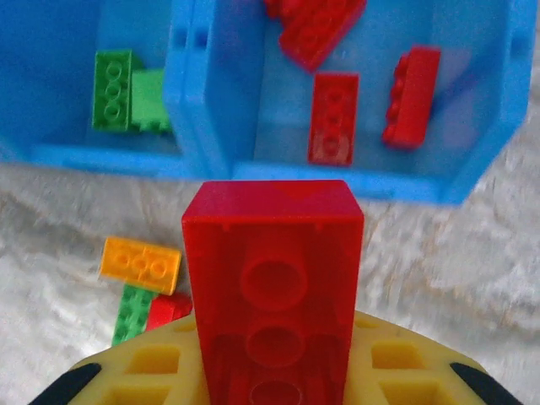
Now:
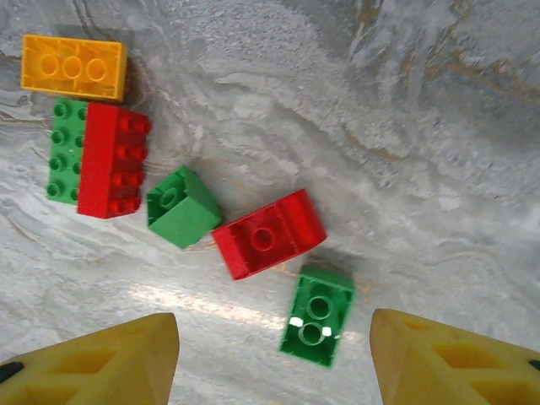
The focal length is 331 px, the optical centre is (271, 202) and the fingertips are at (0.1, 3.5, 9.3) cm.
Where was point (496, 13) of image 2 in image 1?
[452, 255]
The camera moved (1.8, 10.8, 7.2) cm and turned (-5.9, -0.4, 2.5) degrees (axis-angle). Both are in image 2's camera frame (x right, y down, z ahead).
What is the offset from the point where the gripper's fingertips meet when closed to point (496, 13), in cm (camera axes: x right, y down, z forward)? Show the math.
Match in image 1: (452, 255)
Lens distortion: small
Corrected for the turn = (452, 255) rotated by (5.9, 0.4, -2.5) degrees = (455, 213)
Parallax in y = 213 - 13 = 200 px
Pixels from centre = 213 - 202 = 11 px
Depth = (focal length * move down - pixels from centre * move ahead) / parallax = (331 * 10.8 - 11 * 7.2) / 200 = (3574.8 - 79.2) / 200 = 3495.6 / 200 = 17.5 cm
Right of the camera: about 12.1 cm
Down from the camera: about -10.2 cm
From the fingertips = (right, down, depth) - fingertips = (12.1, -10.2, 17.5) - (0.1, 3.5, 9.3) = (12.0, -13.7, 8.2) cm
Would the fingertips close on that exact spot? no
